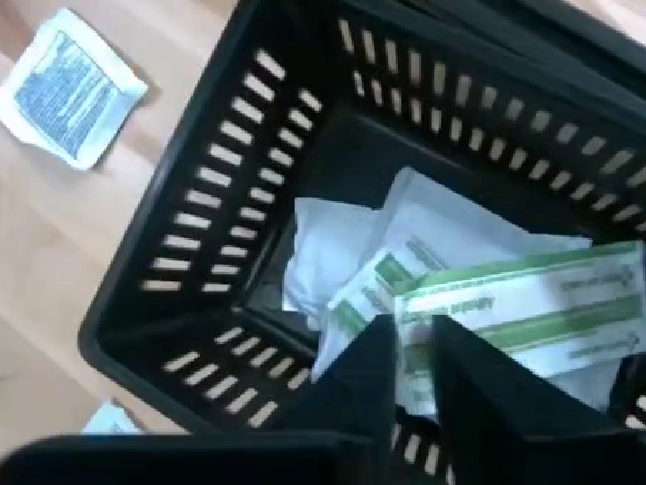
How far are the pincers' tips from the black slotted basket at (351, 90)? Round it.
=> Straight-line range from the fingertips to the black slotted basket: 8 centimetres.
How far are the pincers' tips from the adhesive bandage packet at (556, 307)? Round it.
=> Straight-line range from the fingertips to the adhesive bandage packet at (556, 307): 5 centimetres.
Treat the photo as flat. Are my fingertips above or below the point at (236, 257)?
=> In the photo, the fingertips are below the point at (236, 257).
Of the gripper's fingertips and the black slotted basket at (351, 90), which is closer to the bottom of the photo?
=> The gripper's fingertips are closer to the bottom edge than the black slotted basket at (351, 90).
